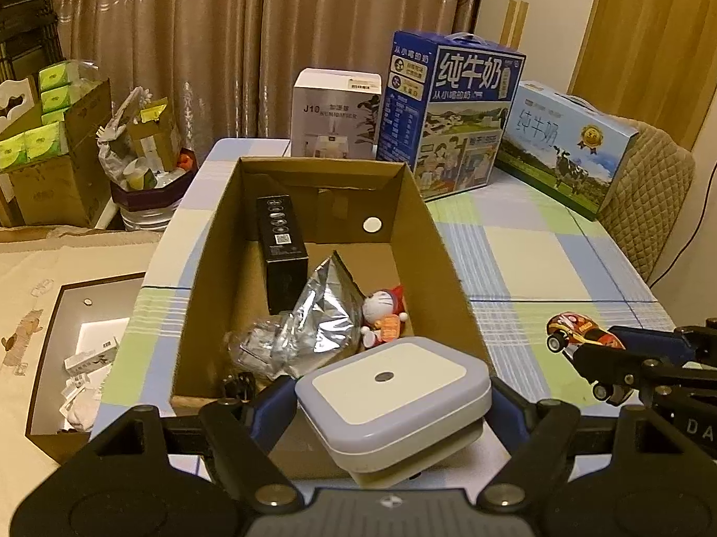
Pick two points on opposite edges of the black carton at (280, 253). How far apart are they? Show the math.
Actual span ≈ 4.6 cm
Endpoints: (262, 256), (306, 251)
Apparent span = √((306 - 262)² + (256 - 251)²) = 44 px
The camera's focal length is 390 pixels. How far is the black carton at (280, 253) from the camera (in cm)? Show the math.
Depth = focal length × actual span / apparent span = 390 × 4.6 / 44 = 40.8 cm
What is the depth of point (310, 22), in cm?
125.9
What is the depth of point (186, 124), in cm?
146.1
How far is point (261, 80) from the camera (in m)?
1.374
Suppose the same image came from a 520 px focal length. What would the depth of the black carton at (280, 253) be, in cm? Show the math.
Depth = focal length × actual span / apparent span = 520 × 4.6 / 44 = 54.4 cm
